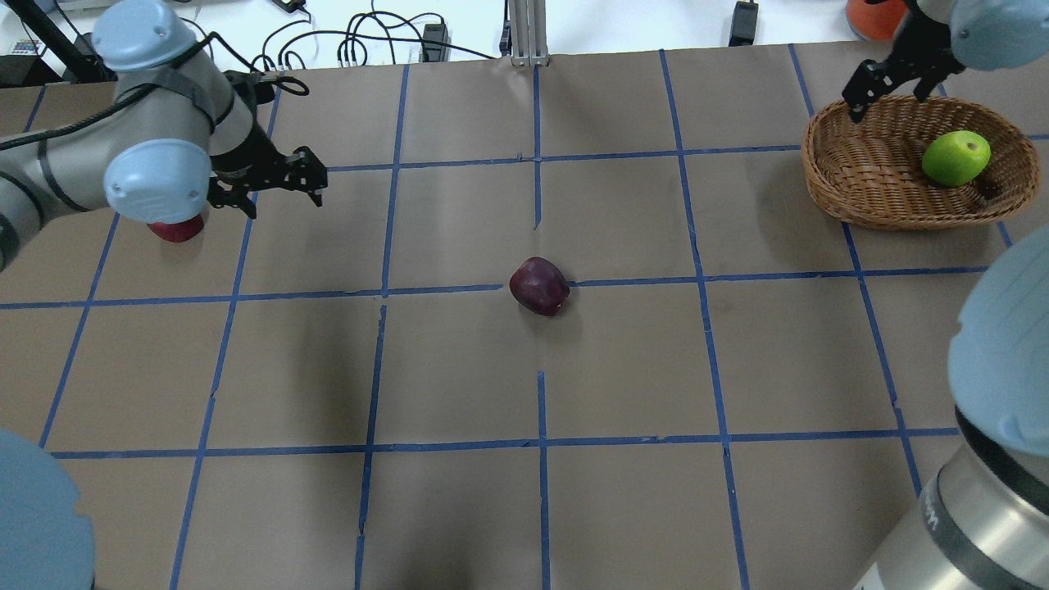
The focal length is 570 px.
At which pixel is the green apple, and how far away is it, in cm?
(960, 156), 84.4 cm
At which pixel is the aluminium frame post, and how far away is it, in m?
(529, 43), 1.022 m
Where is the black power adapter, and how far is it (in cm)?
(744, 20), 115.8 cm
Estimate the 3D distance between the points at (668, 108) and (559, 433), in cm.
59.9
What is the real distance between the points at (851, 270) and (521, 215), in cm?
51.5
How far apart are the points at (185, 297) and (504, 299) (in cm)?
50.9
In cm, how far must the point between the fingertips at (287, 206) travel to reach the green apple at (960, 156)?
97.5
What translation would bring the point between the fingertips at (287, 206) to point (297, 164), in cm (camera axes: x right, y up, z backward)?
4.9, 3.9, 8.5
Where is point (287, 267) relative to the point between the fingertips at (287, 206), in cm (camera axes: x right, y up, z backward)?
-5.4, -7.9, -12.9
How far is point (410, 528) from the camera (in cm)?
74.9
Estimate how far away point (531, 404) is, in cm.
80.9
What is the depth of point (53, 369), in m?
0.871
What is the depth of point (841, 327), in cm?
83.3
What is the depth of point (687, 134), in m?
0.986
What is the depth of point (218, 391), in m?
0.840
